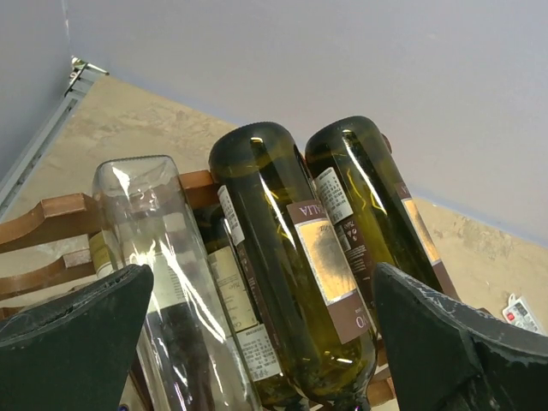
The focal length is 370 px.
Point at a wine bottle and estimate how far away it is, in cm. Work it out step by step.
Position in the image: (293, 261)
Edges: (252, 289), (342, 252)
Size in pixels = √((342 − 252)² + (289 − 252)²) = 97 px
True size ≈ 7.1 cm
Depth = focal length × true size ÷ size in pixels = 370 × 7.1 ÷ 97 = 27.1 cm
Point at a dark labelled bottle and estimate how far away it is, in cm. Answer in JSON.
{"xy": [240, 310], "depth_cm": 34.0}
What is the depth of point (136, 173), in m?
0.259
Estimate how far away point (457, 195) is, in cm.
76.3
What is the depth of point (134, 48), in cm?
59.3
